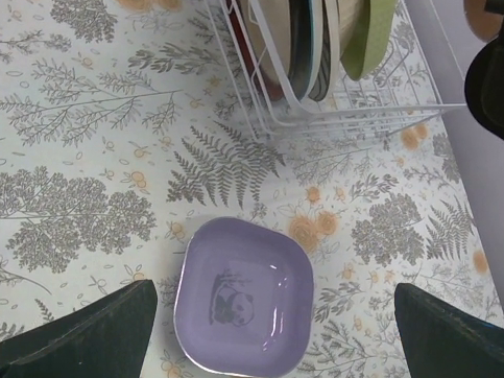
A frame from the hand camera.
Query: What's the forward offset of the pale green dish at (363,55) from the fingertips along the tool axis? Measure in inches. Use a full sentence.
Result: The gripper's remaining advance to be level with the pale green dish at (363,55) is 12.9 inches.
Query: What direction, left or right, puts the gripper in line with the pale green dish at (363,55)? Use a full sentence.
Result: To grasp the pale green dish at (363,55), the jaws have to slide right.
